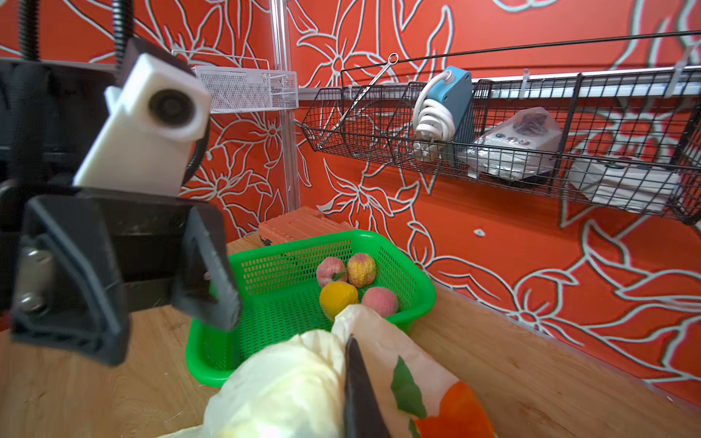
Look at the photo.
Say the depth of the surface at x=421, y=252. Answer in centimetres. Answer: 61.7 centimetres
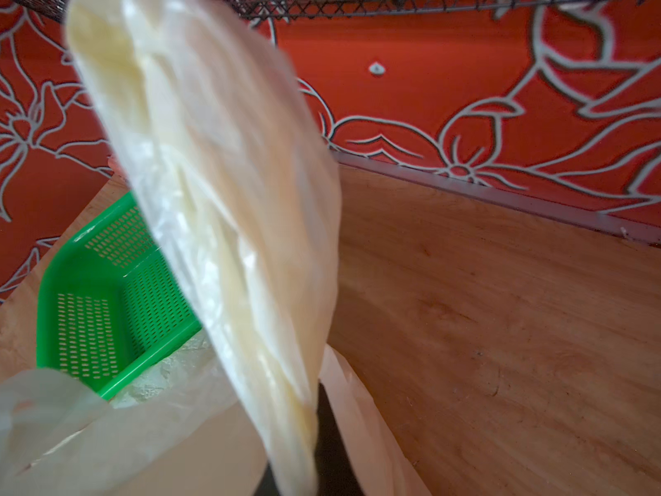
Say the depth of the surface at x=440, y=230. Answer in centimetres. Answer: 37.4 centimetres
